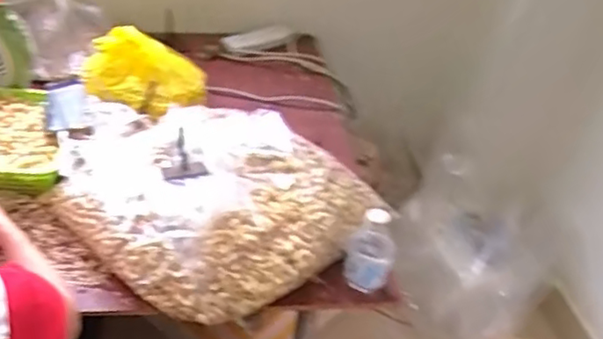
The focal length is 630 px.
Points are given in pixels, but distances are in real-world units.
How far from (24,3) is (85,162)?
1.639ft

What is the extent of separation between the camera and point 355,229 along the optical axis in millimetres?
1027

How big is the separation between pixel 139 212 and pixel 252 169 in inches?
8.00

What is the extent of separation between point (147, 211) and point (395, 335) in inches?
32.25

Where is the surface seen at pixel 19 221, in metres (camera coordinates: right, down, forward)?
(-0.470, 0.087, 1.003)

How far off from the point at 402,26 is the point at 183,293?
3.106 feet

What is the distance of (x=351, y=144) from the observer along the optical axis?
1.608m

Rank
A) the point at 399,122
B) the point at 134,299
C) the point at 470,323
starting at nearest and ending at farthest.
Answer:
the point at 134,299 < the point at 470,323 < the point at 399,122

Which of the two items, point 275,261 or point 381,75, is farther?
point 381,75

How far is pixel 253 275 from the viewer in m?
0.956

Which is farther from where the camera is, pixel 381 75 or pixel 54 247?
pixel 381 75

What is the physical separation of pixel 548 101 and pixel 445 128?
237mm

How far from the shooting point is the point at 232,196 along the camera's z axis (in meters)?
1.013

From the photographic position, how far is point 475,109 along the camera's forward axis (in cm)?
163.3

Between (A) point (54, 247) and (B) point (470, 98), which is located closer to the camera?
(A) point (54, 247)

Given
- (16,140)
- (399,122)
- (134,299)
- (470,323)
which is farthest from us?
(399,122)

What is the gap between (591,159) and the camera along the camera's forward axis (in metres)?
1.551

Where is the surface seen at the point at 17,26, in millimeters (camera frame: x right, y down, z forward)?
(-517, -262, 1109)

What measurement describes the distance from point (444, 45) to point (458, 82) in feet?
0.329

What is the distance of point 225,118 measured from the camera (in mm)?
1117

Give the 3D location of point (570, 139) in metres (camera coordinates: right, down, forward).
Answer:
(0.632, -0.069, 1.609)

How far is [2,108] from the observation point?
1124 mm

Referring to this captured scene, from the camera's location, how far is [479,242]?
150.2 cm
